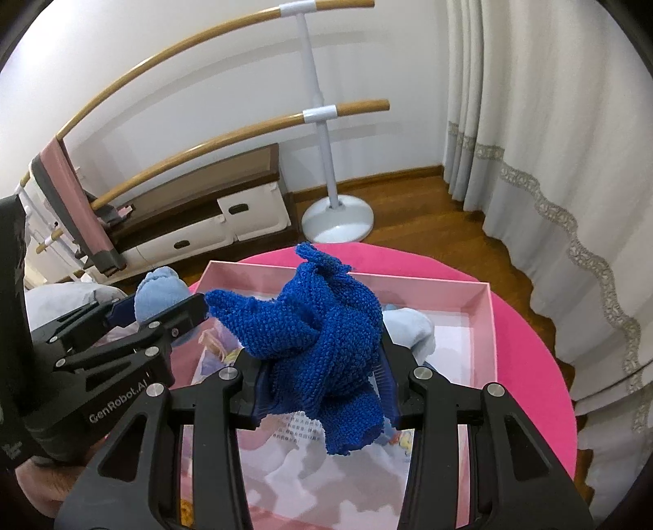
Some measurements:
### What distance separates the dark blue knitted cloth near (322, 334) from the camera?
87mm

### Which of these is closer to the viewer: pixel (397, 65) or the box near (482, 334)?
The box near (482, 334)

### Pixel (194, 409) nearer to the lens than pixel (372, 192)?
Yes

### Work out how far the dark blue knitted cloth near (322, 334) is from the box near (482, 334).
178mm

